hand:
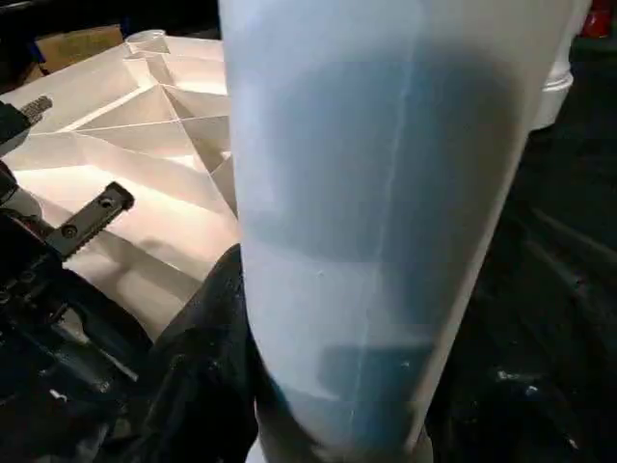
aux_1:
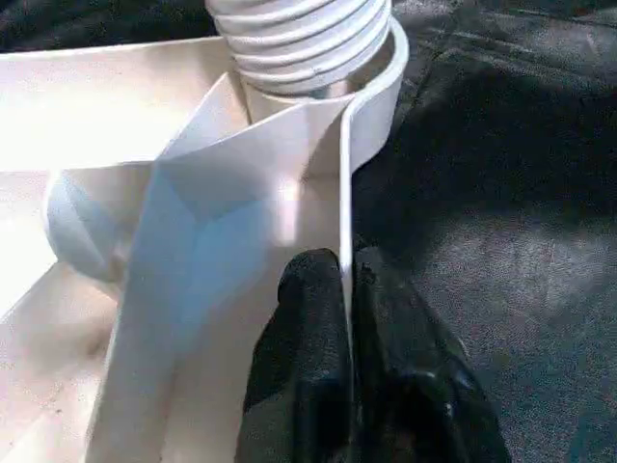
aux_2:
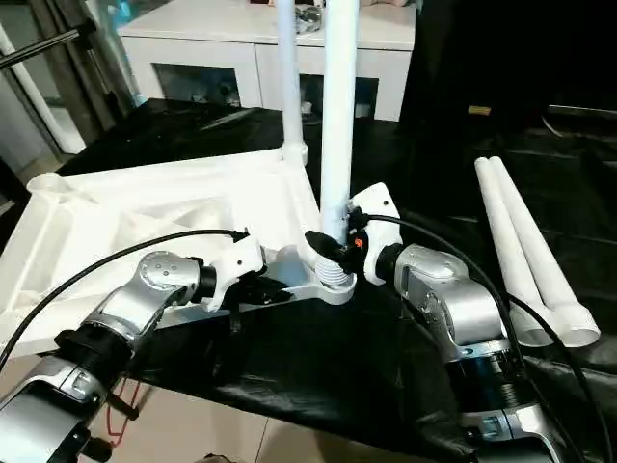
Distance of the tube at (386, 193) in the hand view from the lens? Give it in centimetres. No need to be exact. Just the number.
5
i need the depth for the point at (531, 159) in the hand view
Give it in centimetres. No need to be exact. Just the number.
34
